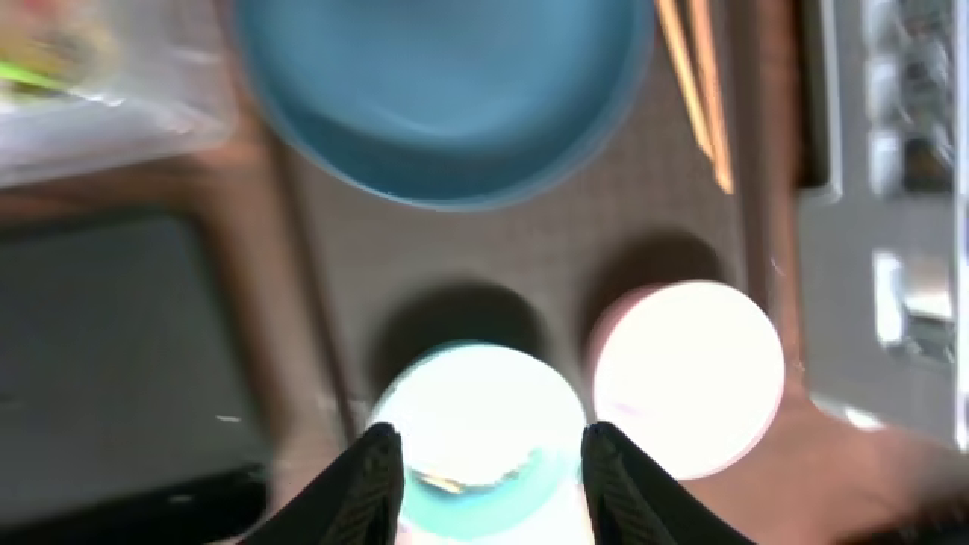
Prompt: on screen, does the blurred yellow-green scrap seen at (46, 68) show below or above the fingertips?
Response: above

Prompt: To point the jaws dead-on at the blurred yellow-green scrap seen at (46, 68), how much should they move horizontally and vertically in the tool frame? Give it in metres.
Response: left 0.173, then up 0.060

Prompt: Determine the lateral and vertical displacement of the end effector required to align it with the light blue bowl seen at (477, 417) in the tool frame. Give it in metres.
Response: left 0.006, then down 0.143

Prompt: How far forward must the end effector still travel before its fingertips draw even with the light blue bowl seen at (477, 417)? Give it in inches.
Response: 6.5

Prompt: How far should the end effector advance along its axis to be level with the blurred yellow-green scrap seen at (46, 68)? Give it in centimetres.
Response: 13.6

